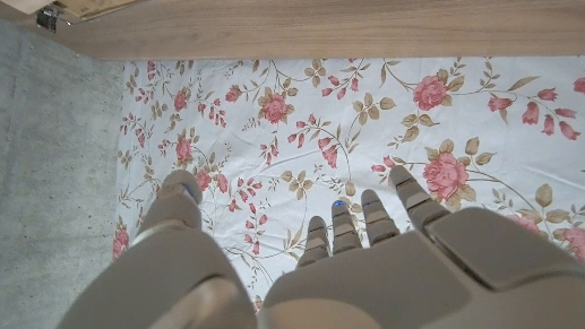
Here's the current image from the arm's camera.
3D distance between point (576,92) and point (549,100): 2.7 cm.
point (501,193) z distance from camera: 31.8 cm.
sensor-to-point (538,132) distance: 31.1 cm.
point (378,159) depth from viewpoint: 41.1 cm.
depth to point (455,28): 31.9 cm.
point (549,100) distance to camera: 31.2 cm.
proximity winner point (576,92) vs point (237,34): Point (576,92).
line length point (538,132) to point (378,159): 20.7 cm.
